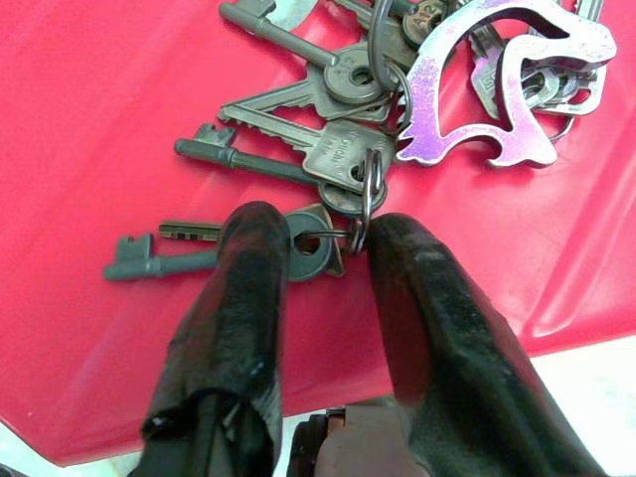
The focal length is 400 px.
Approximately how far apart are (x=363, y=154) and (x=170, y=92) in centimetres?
6.3

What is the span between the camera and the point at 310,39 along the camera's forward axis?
126 millimetres

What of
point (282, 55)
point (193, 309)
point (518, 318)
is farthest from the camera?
point (282, 55)

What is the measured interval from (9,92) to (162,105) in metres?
0.053

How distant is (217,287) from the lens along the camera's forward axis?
0.217ft

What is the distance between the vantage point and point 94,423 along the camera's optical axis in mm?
108

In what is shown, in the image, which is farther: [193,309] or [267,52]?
[267,52]

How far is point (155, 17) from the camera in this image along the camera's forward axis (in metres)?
0.131

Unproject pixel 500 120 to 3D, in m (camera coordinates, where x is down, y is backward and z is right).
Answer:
(-0.031, -0.106, 0.049)

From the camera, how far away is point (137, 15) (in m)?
0.132

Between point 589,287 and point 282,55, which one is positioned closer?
point 589,287

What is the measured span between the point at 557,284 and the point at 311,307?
64 millimetres

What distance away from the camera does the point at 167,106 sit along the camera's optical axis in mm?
123

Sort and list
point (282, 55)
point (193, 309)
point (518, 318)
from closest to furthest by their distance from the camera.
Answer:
point (193, 309) → point (518, 318) → point (282, 55)

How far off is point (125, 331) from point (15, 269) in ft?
0.129

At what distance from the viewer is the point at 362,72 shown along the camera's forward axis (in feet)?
0.367

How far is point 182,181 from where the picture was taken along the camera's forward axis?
118 mm

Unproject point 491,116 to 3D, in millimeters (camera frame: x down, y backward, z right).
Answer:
(-32, -108, 47)

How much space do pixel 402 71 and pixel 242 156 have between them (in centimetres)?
5.0

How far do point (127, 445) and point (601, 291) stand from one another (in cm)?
13.1

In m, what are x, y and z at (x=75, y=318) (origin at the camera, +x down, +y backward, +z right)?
(0.023, -0.113, -0.069)

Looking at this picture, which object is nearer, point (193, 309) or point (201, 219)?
point (193, 309)

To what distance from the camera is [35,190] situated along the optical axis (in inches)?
4.77
